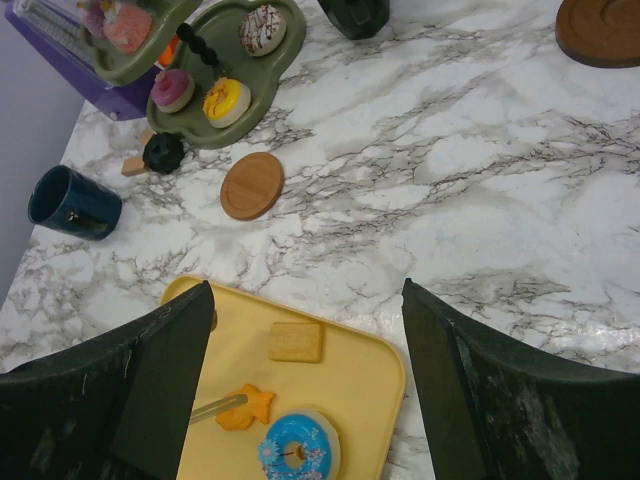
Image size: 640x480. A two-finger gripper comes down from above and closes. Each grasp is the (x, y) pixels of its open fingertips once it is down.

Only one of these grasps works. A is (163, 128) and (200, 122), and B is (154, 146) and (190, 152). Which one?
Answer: B

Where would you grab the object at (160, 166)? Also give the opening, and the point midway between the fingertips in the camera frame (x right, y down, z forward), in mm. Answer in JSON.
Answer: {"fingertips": [[153, 179], [184, 134]], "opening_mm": 79, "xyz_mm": [-225, -125, 570]}

